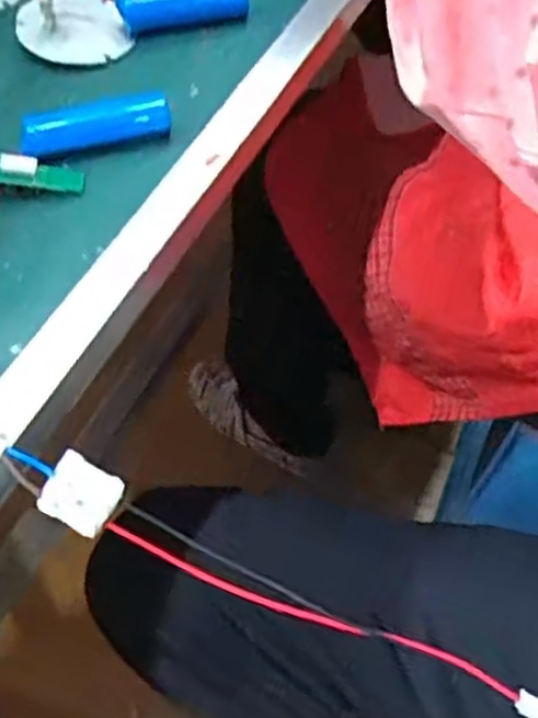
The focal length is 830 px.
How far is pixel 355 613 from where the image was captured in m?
0.453

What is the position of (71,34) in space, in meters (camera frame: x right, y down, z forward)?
(-0.105, -0.173, 0.460)

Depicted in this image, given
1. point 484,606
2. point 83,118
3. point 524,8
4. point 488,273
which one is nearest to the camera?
point 524,8

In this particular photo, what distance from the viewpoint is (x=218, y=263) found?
36.87 inches

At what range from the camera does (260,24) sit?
1.543 ft

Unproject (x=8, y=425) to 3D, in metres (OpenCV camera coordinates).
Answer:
(-0.096, 0.025, 0.310)

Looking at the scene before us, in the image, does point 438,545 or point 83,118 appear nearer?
point 83,118

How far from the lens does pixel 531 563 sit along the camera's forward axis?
0.468 meters

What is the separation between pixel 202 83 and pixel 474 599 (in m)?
0.313

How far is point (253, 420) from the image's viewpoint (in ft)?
3.634

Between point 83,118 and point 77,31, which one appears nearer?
point 83,118

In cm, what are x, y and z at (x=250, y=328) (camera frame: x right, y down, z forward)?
(-2.3, -3.8, 106.2)

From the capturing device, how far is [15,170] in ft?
1.261

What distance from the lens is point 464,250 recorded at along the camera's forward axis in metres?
0.558

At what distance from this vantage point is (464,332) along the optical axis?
54.7 centimetres

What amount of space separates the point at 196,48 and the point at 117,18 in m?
0.048

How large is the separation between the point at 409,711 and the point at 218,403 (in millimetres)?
727

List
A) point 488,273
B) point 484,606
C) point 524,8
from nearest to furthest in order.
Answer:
point 524,8 < point 484,606 < point 488,273

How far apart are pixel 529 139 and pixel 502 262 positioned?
221mm

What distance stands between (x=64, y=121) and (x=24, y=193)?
0.038 m

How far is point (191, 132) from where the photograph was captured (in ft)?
1.383

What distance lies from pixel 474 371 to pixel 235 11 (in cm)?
28.2

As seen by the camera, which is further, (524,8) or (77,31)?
(77,31)
